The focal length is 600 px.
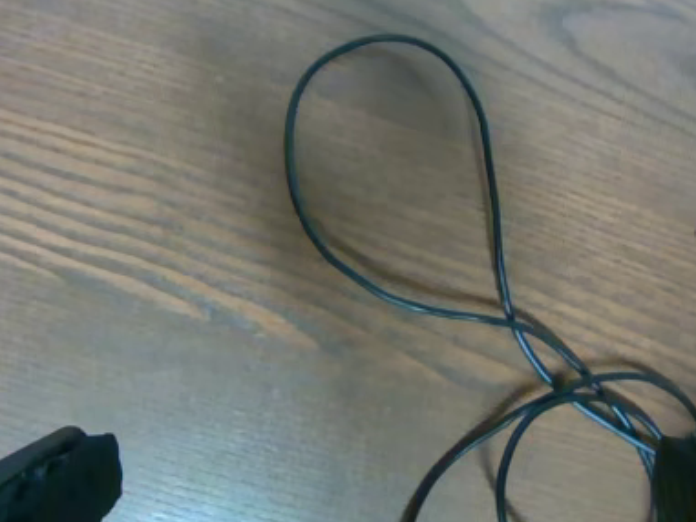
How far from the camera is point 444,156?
1.154 feet

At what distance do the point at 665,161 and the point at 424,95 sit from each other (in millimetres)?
163

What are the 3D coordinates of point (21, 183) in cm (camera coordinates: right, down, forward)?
(-17.0, -4.1, 32.1)

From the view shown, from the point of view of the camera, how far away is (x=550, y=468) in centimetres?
31.8

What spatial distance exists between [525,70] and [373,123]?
10.8 cm

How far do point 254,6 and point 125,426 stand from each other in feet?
0.813

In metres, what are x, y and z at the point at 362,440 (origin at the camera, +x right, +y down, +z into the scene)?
(0.008, 0.094, 0.311)

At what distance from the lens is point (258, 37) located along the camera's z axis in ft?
1.165

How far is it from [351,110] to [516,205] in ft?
0.371

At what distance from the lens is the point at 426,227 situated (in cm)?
34.0

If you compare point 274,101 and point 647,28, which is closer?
point 274,101

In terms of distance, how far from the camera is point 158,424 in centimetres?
30.2

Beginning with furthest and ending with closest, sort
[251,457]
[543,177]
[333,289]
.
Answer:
[543,177] → [333,289] → [251,457]

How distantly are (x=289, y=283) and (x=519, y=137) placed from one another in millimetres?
167

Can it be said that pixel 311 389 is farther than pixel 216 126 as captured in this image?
No

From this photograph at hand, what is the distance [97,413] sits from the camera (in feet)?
0.986

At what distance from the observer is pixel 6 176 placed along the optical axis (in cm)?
32.1

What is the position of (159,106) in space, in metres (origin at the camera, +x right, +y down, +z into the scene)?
(-0.105, -0.086, 0.339)

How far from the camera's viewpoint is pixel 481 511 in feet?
1.015

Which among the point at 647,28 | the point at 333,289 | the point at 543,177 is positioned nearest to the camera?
the point at 333,289

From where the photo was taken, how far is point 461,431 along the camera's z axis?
31.7 cm

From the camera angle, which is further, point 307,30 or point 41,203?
point 307,30

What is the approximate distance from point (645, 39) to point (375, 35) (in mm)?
188
